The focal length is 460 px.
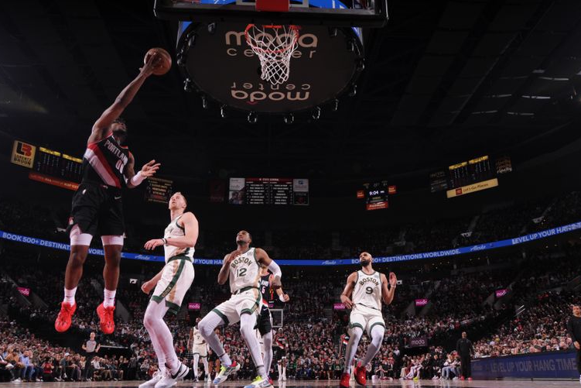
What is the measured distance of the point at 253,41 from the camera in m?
10.5

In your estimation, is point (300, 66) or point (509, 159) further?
point (509, 159)

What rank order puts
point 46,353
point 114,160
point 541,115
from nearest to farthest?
point 114,160, point 46,353, point 541,115

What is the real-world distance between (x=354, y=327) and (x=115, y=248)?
435 centimetres

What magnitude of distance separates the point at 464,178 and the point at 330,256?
1147 centimetres

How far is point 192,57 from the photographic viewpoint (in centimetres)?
1049

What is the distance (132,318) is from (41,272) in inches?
238

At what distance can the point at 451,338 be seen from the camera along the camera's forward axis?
23533 millimetres

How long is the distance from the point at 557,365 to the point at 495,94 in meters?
12.2

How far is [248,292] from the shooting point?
642 centimetres

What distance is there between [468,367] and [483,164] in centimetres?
1503

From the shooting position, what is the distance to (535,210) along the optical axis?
28490 millimetres

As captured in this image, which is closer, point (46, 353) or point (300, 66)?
point (300, 66)

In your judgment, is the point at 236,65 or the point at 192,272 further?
the point at 236,65

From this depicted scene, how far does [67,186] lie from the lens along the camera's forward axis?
25.7 metres

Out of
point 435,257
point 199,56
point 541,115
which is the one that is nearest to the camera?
point 199,56

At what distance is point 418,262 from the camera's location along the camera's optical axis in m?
32.2

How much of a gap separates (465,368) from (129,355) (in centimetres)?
1428

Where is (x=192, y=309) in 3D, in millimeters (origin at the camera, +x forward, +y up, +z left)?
(30391, -7676, 6547)

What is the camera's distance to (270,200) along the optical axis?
27.3 metres

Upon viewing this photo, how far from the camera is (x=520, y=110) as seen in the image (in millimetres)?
22542

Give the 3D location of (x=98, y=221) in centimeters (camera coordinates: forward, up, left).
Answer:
(484, -29, 204)

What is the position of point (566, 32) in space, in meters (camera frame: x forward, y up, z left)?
(15.84, 5.57, -9.56)
